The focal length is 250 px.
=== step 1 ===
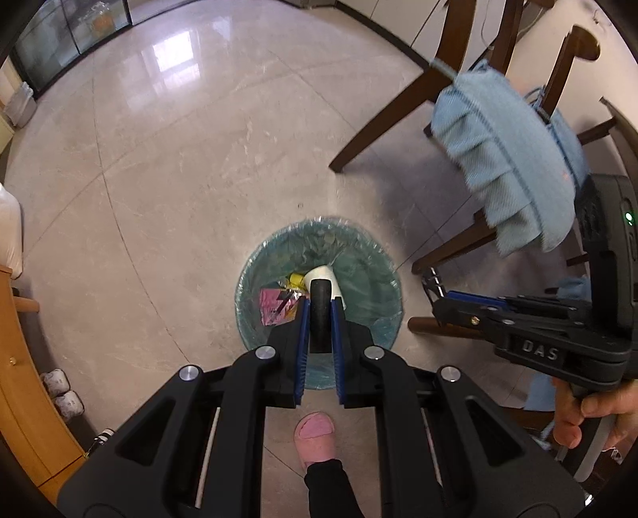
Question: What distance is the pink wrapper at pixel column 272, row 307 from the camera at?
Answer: 51.2 centimeters.

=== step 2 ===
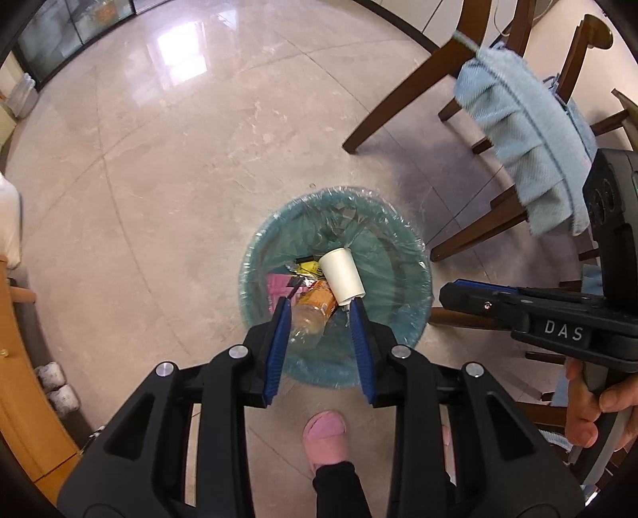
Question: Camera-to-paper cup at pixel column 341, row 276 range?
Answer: 41.6 centimeters.

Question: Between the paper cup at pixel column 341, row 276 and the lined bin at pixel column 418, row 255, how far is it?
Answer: 15.0 centimeters.

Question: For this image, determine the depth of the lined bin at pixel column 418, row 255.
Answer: 30.3 centimeters.

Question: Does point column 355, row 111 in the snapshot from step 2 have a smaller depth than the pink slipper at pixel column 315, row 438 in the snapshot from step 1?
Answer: No.

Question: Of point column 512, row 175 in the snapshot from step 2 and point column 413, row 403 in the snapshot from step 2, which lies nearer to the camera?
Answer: Point column 413, row 403 in the snapshot from step 2.

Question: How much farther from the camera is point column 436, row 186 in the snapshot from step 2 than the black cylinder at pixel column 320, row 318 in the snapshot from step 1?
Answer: 54.4 centimeters.

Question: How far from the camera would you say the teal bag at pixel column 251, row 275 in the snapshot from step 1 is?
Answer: 33.7 centimeters.

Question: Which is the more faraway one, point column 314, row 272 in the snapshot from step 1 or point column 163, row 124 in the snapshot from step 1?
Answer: Point column 163, row 124 in the snapshot from step 1.

